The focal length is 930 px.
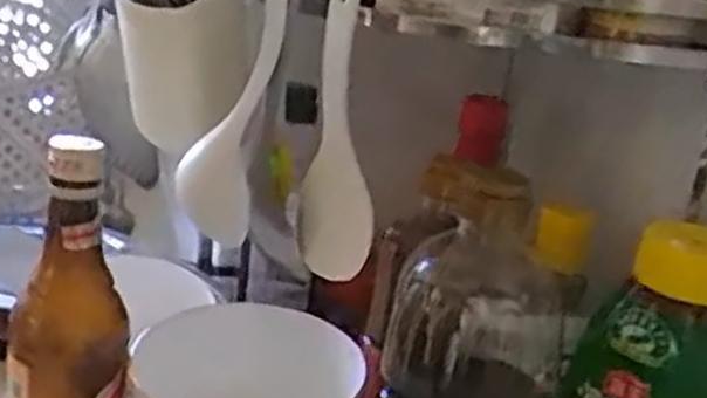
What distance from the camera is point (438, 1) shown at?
0.524 metres

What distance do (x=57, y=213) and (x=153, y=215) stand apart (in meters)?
0.601

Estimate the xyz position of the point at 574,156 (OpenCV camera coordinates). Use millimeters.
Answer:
(160, -31, 696)

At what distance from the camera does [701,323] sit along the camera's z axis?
1.595 ft

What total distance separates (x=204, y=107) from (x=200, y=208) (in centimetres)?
7.4

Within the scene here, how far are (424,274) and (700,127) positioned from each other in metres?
0.217

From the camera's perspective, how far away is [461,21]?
1.715 feet

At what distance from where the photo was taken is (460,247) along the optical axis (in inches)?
19.21

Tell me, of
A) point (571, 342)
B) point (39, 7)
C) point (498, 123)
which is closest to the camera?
point (571, 342)

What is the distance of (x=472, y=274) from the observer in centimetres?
48.8

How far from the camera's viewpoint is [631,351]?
18.82 inches

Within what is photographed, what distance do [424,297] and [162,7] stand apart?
0.239 m

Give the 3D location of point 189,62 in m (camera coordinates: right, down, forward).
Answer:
(-0.105, -0.086, 0.583)

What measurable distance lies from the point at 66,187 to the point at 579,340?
298mm

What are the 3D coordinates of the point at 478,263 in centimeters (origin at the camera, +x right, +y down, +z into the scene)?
(6.4, 3.4, 48.5)

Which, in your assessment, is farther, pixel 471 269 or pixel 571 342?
pixel 571 342

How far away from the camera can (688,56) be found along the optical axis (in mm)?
494

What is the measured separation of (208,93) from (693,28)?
0.287 m

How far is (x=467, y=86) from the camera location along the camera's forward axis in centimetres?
70.8

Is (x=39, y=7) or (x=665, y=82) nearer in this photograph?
(x=665, y=82)

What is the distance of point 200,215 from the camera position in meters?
0.568

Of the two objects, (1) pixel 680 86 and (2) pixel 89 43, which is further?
(2) pixel 89 43

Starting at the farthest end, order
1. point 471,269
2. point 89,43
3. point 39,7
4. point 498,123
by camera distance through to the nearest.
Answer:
point 39,7 > point 89,43 > point 498,123 > point 471,269
